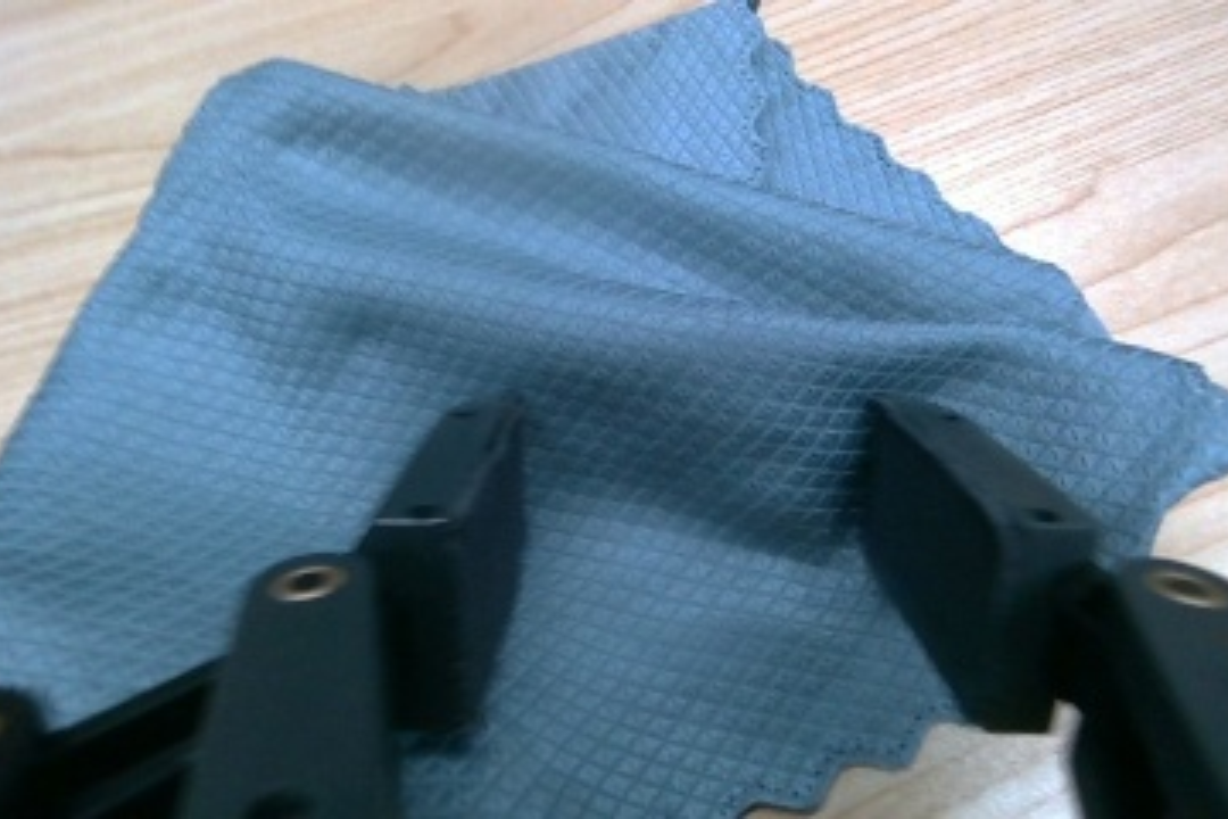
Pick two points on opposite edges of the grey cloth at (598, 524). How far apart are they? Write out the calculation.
Actual size ≈ 13.3 cm
Edge pixels: (162, 178), (900, 764)
Size in pixels = √((900 - 162)² + (764 - 178)²) = 942 px
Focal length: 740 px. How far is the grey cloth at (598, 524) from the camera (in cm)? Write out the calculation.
Distance = focal length × actual size / size in pixels = 740 × 13.3 / 942 = 10.4 cm
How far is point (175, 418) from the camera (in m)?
0.100
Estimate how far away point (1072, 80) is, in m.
0.149
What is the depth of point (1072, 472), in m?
0.095
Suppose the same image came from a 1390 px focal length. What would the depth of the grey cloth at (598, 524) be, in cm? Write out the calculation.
Distance = focal length × actual size / size in pixels = 1390 × 13.3 / 942 = 19.6 cm
